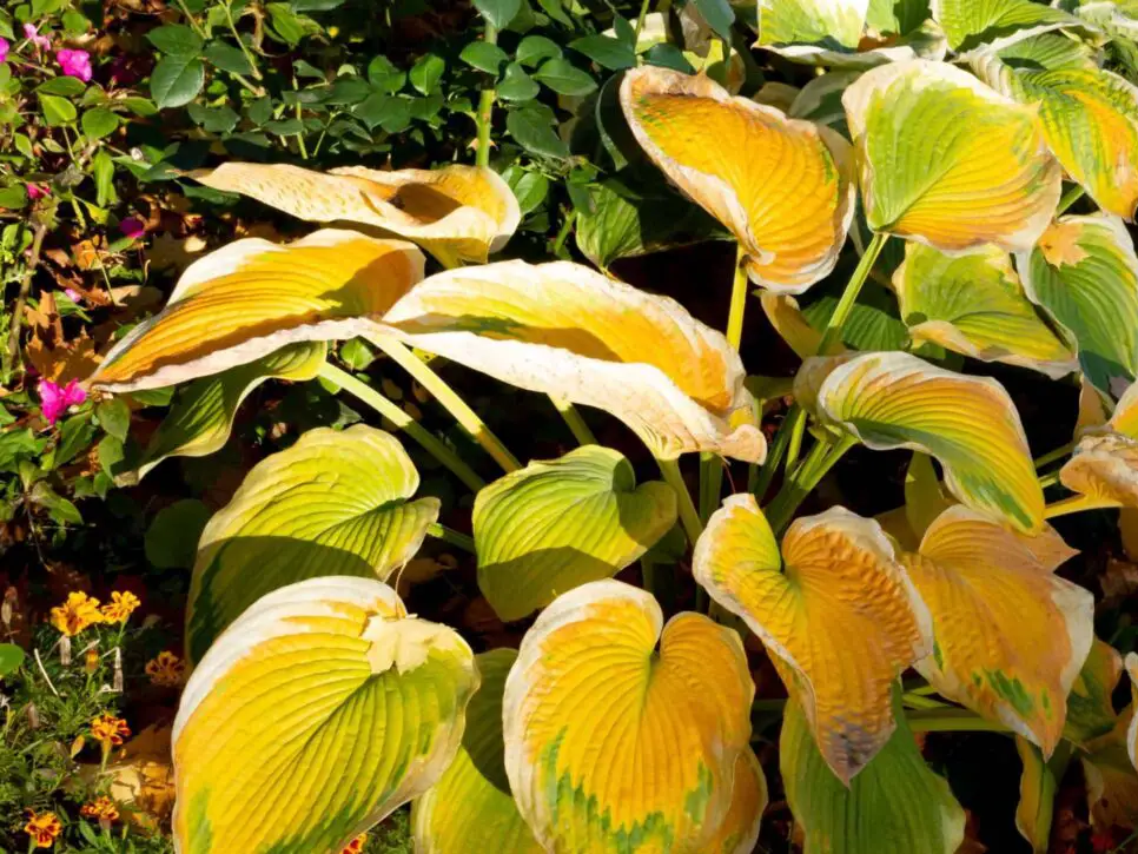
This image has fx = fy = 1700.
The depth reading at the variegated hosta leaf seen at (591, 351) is 44.6 in.
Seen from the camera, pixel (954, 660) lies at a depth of 44.3 in.
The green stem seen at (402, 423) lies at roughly 50.2 in from the camera.
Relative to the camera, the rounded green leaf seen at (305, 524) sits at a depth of 45.6 in.
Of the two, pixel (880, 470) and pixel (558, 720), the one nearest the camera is pixel (558, 720).
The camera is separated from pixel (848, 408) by 46.4 in.
